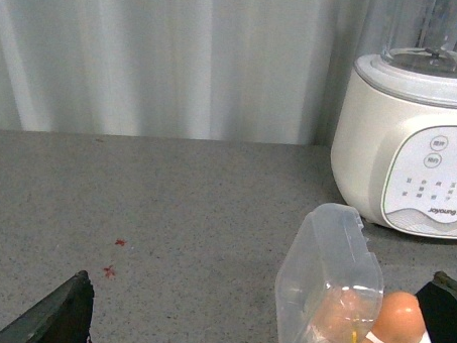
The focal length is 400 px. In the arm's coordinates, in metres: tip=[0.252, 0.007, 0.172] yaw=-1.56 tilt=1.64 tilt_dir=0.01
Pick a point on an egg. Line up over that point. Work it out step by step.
Egg: pixel (406, 331)
Going straight down, the gripper lands: below the image
Error right in the image ≈ 0.131 m
Error up in the image ≈ 0.140 m
Image right, in the arm's axes = (cos(yaw), sin(yaw)) = (cos(-1.56), sin(-1.56)) = (0.011, -1.000)
Image up, in the arm's axes = (-sin(yaw), cos(yaw)) = (1.000, 0.011)
Move = error right × image right + error up × image up = 0.131 × (0.011, -1.000) + 0.140 × (1.000, 0.011) = (0.141, -0.129) m
Goal = tip + move = (0.252, 0.007) + (0.141, -0.129) = (0.393, -0.122) m
Distance to move = √(0.141² + (-0.129)²) = 0.191 m
Lined up to begin with (within 0.02 m)? 0.191 ≥ 0.02, so no
